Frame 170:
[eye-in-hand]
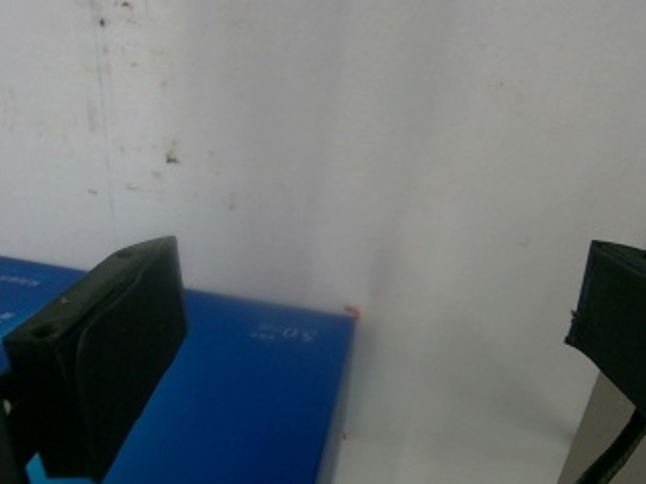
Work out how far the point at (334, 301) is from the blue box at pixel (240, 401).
approx. 3.5 inches
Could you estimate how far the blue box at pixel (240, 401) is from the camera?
approx. 7.5 inches
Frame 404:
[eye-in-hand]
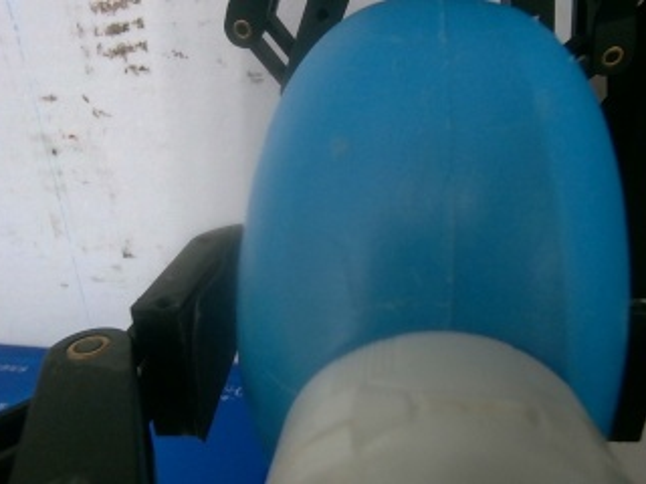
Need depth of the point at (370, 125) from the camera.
approx. 2.7 inches
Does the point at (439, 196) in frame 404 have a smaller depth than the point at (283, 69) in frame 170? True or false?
true
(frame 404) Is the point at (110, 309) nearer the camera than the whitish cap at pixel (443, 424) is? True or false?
false
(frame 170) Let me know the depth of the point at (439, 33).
approx. 8.0 inches
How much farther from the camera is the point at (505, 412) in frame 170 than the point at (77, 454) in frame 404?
8.5 inches
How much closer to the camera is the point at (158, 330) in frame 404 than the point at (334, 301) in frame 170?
7.3 inches
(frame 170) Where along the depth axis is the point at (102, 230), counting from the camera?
approx. 10.8 inches
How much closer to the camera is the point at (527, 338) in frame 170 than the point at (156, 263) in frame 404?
1.8 inches
